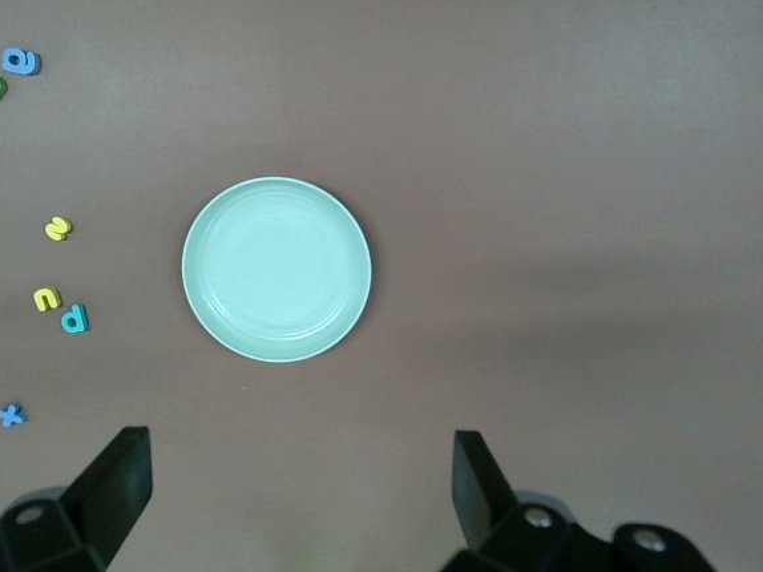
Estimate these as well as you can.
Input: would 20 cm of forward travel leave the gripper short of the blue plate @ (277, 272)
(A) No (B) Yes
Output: (B)
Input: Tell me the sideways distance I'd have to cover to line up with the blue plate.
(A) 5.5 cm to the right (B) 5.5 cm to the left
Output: (B)
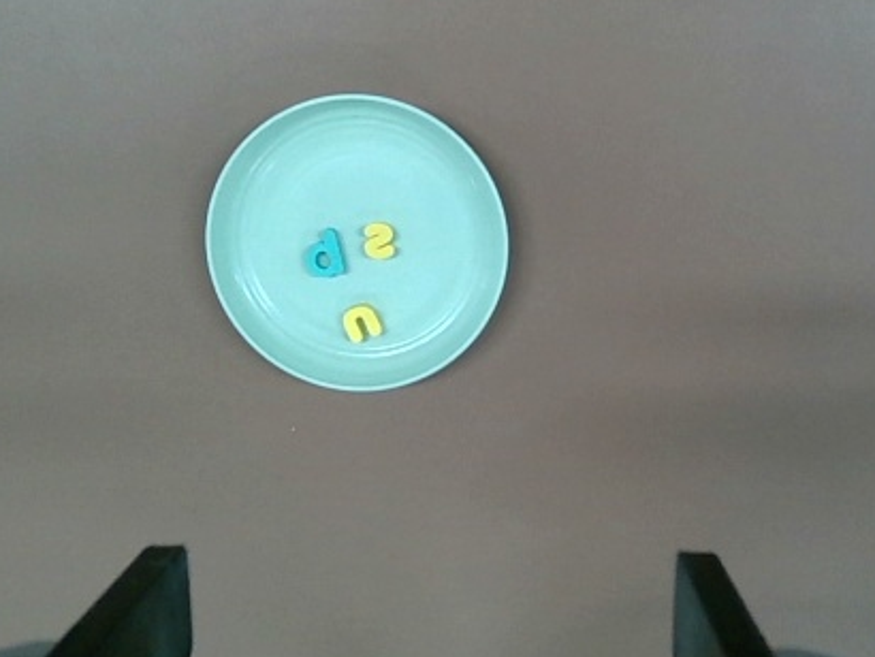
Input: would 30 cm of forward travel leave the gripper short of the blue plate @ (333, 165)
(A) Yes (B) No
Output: (A)
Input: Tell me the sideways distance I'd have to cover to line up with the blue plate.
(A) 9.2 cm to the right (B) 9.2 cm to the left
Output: (B)
